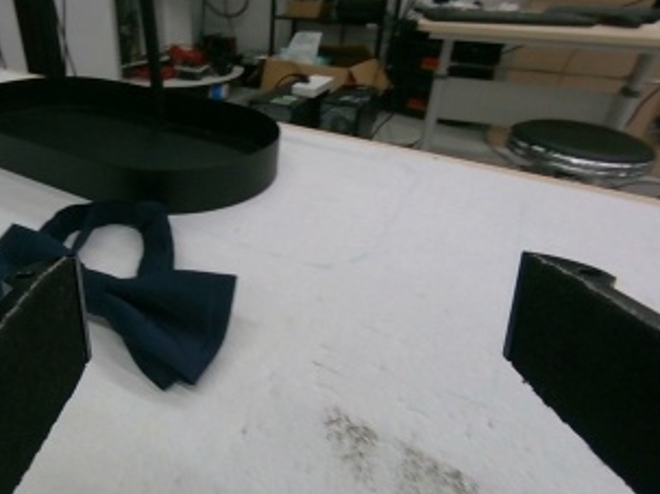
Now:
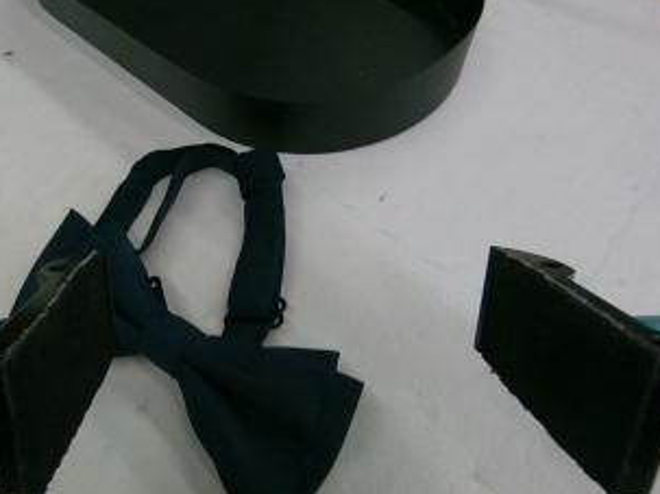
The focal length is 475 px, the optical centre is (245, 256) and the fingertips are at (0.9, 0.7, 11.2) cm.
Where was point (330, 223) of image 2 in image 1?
[203, 243]
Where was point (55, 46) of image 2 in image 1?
out of view
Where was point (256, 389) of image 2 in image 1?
[165, 294]
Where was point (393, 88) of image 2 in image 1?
[238, 160]
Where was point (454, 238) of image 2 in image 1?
[287, 242]
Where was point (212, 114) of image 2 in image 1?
[111, 190]
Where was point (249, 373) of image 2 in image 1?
[159, 285]
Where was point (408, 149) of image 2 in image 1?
[250, 208]
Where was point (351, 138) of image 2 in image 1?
[212, 199]
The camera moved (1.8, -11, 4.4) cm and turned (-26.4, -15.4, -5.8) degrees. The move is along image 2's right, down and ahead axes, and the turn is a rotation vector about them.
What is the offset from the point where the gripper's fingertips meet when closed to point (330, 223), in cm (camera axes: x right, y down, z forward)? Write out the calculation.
In image 1: (203, 243)
Lens distortion: small
Without the rotation = (203, 243) rotated by (26.4, 15.4, 5.8) degrees = (351, 3)
Parallax in y = 3 - 223 = -220 px
Pixels from centre = 3 - 256 = -253 px
Depth = (focal length × move down - pixels from centre × move ahead) / parallax = (475 × (-11) - (-253) × 4.4) / (-220) = (-5225 - (-1113.2)) / (-220) = -4111.8 / (-220) = 18.7 cm
Right of the camera = (x - centre x) × depth / focal length = (330 - 245) × 18.7 / 475 = 3.3 cm
Down from the camera = (y - centre y) × depth / focal length = (223 - 256) × 18.7 / 475 = -1.3 cm
Offset = (right, down, depth) - fingertips = (3.3, -1.3, 18.7) - (0.9, 0.7, 11.2) = (2.4, -2.0, 7.5) cm
Would the fingertips close on that exact spot? no
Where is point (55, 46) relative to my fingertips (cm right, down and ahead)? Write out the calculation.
In image 1: out of view, so can't triangulate
Estimated depth ≈ 26.9 cm
Right of the camera ≈ -10.9 cm
Down from the camera ≈ -12.0 cm
Offset = (right, down, depth) - fingertips = (-10.9, -12.0, 26.9) - (0.9, 0.7, 11.2) = (-11.8, -12.7, 15.7) cm
Would the fingertips close on that exact spot? no
